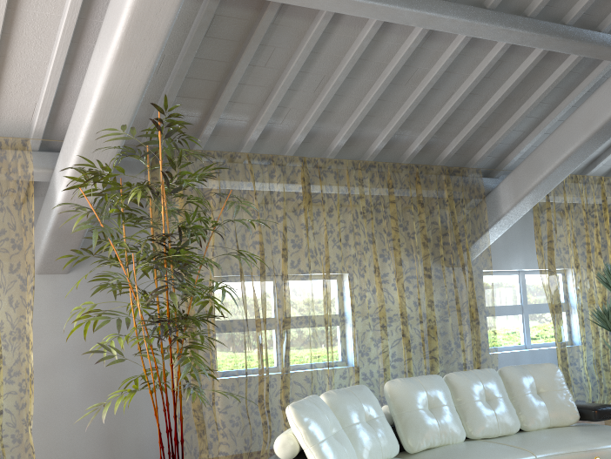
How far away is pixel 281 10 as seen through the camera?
5.33 meters

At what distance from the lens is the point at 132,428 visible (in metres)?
6.50

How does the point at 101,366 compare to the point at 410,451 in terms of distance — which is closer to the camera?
the point at 410,451

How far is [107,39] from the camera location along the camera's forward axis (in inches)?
177

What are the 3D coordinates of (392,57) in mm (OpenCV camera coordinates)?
(690, -1356, 6098)

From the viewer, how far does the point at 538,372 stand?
5.24 m

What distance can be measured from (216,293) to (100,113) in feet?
21.8

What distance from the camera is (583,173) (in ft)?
28.6

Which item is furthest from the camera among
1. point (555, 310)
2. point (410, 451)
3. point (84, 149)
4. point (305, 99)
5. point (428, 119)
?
point (555, 310)

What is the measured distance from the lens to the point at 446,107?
22.4 ft

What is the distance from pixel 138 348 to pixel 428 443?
182cm

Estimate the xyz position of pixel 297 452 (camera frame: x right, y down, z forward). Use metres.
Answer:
(-0.04, 1.08, 3.75)

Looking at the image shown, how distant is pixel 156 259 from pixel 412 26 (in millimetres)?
2718

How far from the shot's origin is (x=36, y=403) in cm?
613

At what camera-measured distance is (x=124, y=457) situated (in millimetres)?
6439

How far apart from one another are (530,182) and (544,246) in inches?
265

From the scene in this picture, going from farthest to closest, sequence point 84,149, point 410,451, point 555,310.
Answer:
point 555,310, point 84,149, point 410,451

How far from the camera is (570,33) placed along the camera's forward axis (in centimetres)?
619

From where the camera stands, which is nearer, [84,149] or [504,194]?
[84,149]

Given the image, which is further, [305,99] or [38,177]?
[305,99]

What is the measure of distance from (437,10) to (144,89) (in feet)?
7.07

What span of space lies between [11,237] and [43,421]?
6.06 m

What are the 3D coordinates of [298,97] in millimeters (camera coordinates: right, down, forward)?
(-53, -1057, 6191)
